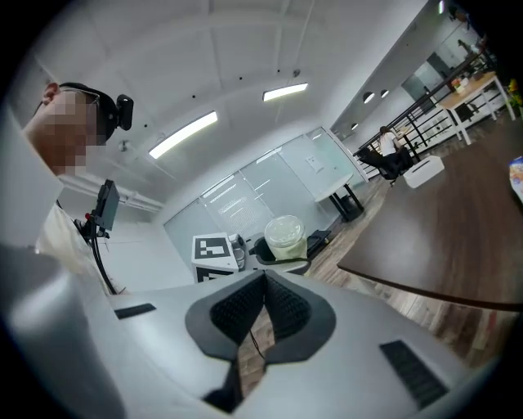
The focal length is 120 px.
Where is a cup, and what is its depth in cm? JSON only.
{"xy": [284, 236], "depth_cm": 18.3}
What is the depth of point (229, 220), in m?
2.655
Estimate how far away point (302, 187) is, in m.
2.996
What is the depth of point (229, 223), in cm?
264.5
